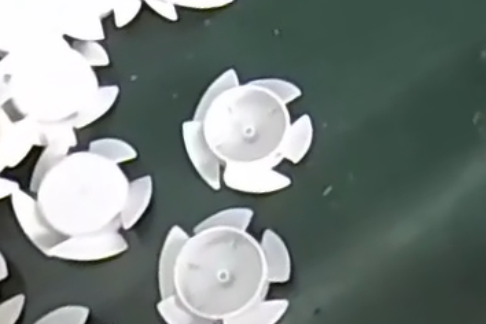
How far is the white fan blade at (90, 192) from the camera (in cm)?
27.2
